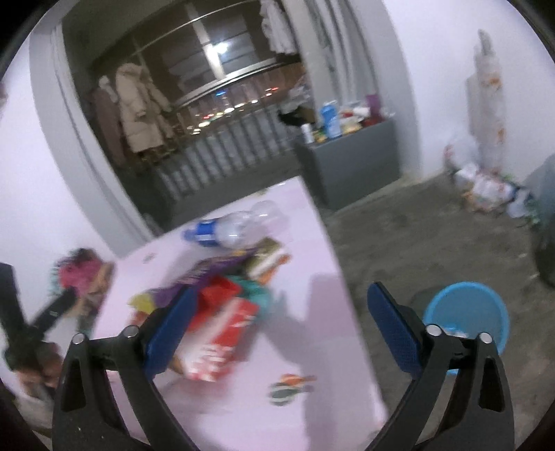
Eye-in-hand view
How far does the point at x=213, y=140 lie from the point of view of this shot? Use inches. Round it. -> Approximately 84 in.
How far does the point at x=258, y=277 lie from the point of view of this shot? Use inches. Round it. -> Approximately 12 in.
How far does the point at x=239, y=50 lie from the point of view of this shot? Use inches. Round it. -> Approximately 66 in.
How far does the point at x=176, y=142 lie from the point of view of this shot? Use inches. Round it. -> Approximately 80 in.
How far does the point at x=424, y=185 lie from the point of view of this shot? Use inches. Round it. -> Approximately 42 in.
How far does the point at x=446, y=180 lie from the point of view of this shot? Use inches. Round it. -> Approximately 40 in.
